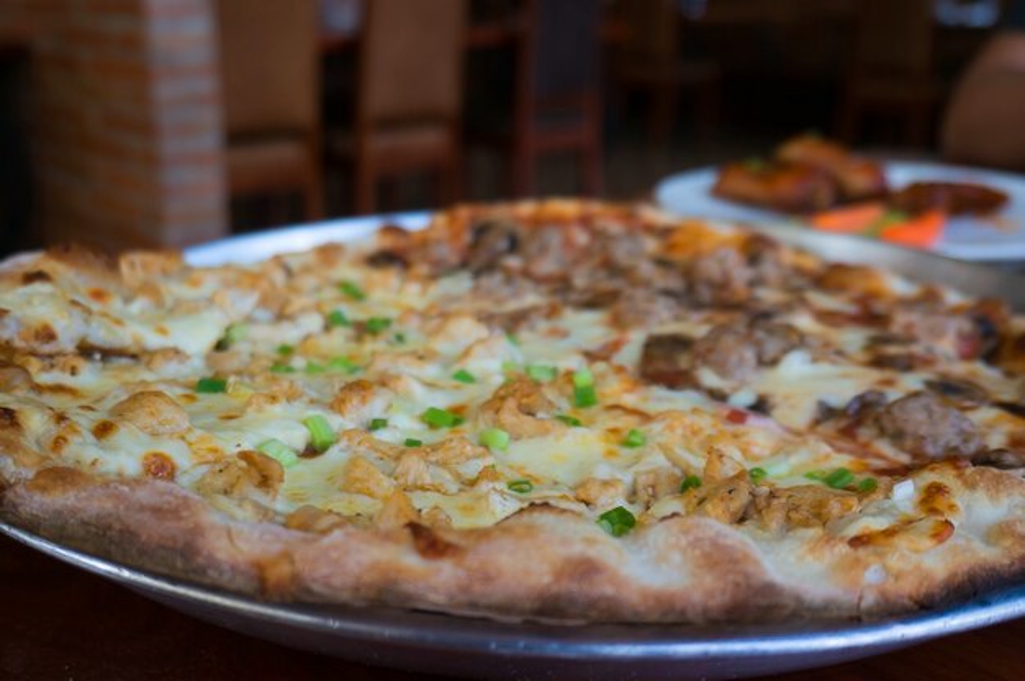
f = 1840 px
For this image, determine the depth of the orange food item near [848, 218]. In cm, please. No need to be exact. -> 111 centimetres.
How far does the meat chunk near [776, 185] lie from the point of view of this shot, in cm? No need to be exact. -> 113 centimetres.
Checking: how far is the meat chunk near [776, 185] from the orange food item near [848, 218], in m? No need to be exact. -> 0.05 metres.
